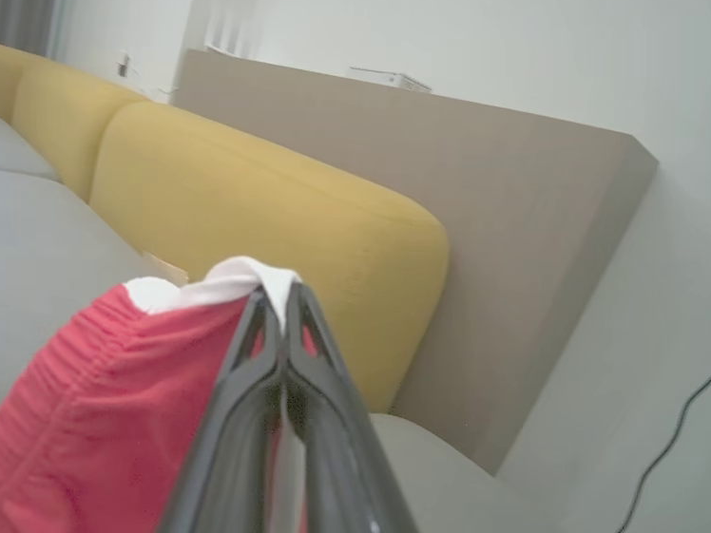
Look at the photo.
Input: depth from camera for pixel column 207, row 53
Reply in plain English.
Output: It's 1.58m away.
Input: How far away from the viewer does pixel column 669, row 242 sit? Reply in plain English.
Output: About 1.00m from the camera.
Input: Tell me how far it is between pixel column 307, row 79 and pixel column 214, row 60. Reply in plain English.
Output: The distance is about 0.51m.
Input: What's the spatial distance between pixel column 220, row 35 and pixel column 91, row 33? Reply in plain English.
Output: It comes to 1.13m.
Input: Give me the depth of pixel column 703, row 184. Reply in plain English.
Output: Maybe 0.97m.
